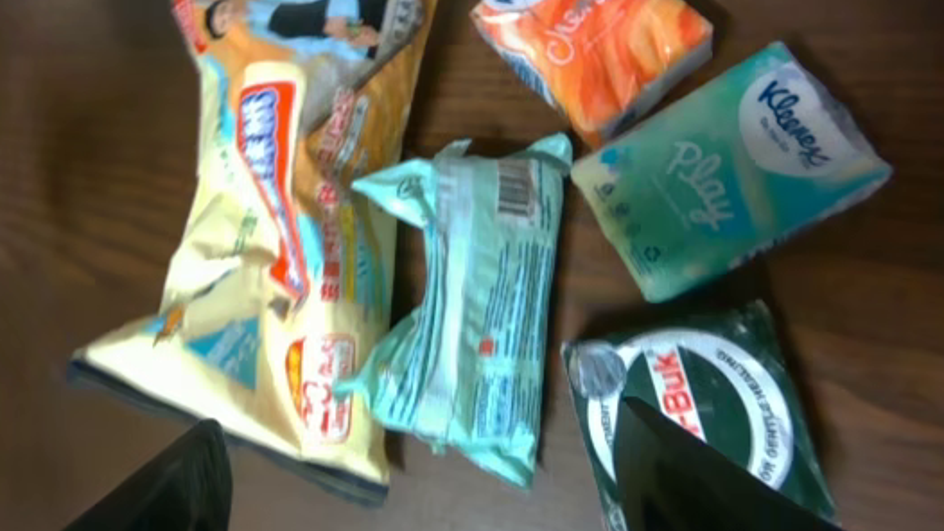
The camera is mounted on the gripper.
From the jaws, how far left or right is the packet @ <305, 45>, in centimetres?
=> Roughly 3.7 cm to the left for the packet @ <305, 45>.
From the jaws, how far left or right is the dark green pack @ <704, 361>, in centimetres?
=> Roughly 8.8 cm to the right for the dark green pack @ <704, 361>.
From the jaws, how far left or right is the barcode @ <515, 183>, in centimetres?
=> Roughly 3.8 cm to the right for the barcode @ <515, 183>.
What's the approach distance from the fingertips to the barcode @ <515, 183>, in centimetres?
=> About 12.4 cm, forward only.
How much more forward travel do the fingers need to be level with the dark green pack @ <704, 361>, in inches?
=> I'd say 2.8 in.
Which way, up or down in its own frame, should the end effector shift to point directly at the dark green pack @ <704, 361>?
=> To aim directly at the dark green pack @ <704, 361>, the end effector must shift, in its own frame, down.
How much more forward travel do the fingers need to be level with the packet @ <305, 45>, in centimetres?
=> Estimated 14.9 cm.
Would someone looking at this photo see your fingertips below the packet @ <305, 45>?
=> Yes.
